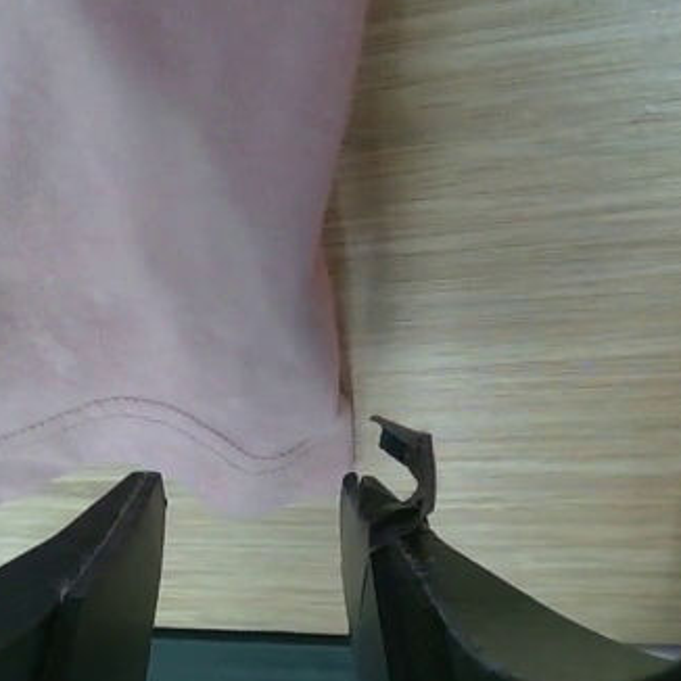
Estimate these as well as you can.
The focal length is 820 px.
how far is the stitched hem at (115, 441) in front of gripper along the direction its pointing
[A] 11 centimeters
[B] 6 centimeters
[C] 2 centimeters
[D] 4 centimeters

[D] 4 centimeters

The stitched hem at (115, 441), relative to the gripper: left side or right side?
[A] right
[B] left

[B] left

